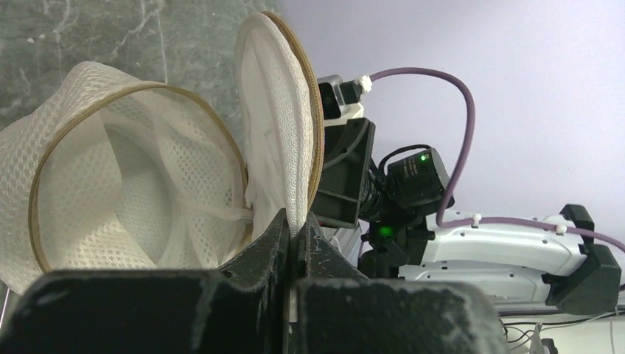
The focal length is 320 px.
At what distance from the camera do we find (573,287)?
0.38 metres

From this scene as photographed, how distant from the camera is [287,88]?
5.27 inches

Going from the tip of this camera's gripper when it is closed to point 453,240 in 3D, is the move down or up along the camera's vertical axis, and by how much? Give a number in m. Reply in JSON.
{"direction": "down", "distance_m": 0.058}

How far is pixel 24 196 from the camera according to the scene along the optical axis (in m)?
0.17

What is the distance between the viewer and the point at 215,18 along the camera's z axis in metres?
0.47

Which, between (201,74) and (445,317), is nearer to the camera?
(445,317)

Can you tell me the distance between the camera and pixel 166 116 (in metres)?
0.25

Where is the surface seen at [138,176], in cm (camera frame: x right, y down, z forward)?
(-15.7, -0.2, 28.8)

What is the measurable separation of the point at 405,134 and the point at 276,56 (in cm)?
63.2

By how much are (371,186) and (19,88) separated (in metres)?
0.31

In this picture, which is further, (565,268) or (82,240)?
(565,268)

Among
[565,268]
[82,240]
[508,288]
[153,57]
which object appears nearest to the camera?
[82,240]

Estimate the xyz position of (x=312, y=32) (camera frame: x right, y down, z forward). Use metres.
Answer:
(0.001, -0.341, 0.740)

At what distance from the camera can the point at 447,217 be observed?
0.40 metres

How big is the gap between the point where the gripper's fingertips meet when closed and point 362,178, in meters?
0.14

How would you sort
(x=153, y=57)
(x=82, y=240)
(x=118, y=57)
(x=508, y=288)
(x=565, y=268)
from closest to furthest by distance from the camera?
(x=82, y=240) < (x=118, y=57) < (x=153, y=57) < (x=565, y=268) < (x=508, y=288)

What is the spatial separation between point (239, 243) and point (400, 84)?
57.8 cm

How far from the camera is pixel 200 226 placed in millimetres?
265

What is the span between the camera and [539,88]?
0.61 m

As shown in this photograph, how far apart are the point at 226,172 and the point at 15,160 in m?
0.12

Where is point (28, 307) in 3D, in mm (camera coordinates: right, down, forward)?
(-29, 13, 32)

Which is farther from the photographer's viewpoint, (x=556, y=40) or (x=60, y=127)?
(x=556, y=40)

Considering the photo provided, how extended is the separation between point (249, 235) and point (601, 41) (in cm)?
70.4

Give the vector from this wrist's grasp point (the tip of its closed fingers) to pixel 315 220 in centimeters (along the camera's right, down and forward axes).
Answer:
(0.7, -0.1, -2.3)

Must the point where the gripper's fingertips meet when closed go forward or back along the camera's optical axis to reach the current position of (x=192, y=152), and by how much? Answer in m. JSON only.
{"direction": "forward", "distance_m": 0.104}

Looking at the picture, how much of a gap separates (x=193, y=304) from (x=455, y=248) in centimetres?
41.2

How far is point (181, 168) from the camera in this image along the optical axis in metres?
0.26
